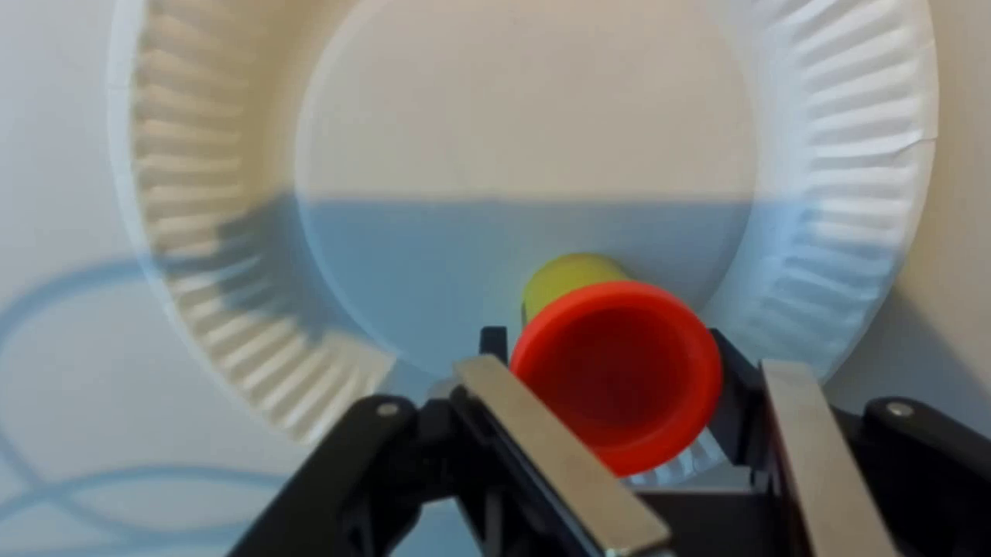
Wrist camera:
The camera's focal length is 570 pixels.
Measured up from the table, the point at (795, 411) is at 86 millimetres.
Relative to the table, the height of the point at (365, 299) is 0 millimetres.
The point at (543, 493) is 105 millimetres above the table.
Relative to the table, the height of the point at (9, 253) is 0 millimetres.
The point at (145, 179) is 16 millimetres above the table.
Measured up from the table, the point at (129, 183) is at 16 millimetres.
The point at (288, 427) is 18 millimetres above the table.
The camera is 171 millimetres above the table.
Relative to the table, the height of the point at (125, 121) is 16 millimetres.
